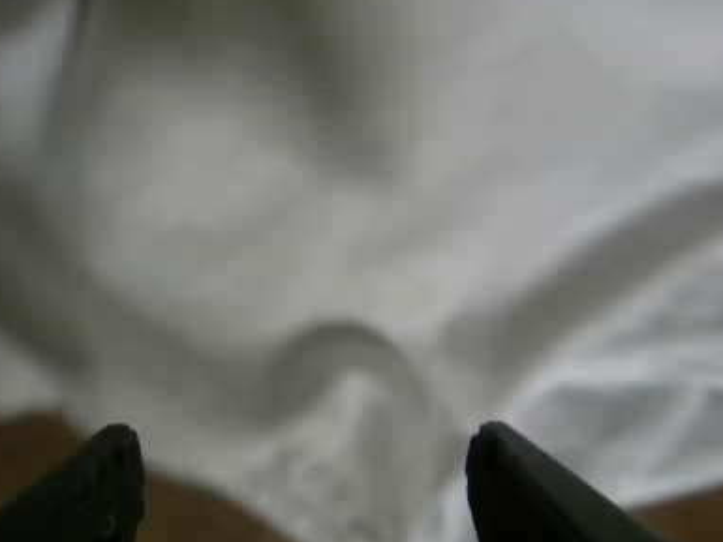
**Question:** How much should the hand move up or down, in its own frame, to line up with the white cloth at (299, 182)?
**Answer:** up by 1.3 inches

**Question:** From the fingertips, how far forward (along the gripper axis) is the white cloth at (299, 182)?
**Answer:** around 1.3 inches

